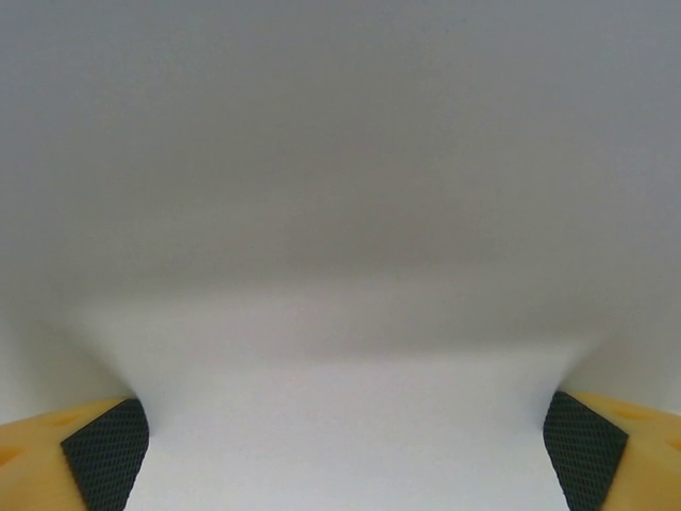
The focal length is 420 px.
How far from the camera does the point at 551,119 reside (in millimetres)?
60

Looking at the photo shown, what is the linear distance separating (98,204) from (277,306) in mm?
34

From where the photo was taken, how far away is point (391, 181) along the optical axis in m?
0.07

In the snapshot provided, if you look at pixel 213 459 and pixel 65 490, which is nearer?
pixel 65 490

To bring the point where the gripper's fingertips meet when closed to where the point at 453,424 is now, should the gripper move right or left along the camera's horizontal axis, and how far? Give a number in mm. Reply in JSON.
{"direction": "right", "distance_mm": 24}

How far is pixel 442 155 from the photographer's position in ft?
0.21

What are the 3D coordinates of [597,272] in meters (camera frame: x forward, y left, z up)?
(0.073, -0.046, -0.003)

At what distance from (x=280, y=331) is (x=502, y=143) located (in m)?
0.05

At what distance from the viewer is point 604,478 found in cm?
7.2

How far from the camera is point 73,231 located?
6.8cm

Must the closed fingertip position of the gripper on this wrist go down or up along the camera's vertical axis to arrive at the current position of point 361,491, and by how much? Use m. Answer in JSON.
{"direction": "down", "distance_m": 0.023}

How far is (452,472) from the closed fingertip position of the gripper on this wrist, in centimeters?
3.2

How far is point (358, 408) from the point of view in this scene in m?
0.09

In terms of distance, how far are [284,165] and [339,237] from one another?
15 mm

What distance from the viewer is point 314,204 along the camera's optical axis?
0.07 m

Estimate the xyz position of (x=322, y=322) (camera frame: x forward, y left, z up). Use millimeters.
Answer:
(78, 2, -12)

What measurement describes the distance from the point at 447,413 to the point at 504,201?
4.9 centimetres

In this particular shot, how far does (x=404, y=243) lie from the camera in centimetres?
7.0

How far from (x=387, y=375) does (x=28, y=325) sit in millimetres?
69

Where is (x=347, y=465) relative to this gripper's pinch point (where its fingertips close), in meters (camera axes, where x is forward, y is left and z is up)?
(0.005, -0.001, -0.014)

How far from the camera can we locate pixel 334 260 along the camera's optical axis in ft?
0.23

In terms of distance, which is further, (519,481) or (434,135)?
(519,481)

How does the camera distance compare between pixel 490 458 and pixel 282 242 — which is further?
pixel 490 458

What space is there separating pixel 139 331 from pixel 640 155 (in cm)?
8.9

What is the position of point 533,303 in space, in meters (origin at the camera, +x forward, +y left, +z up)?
(0.076, -0.036, -0.009)
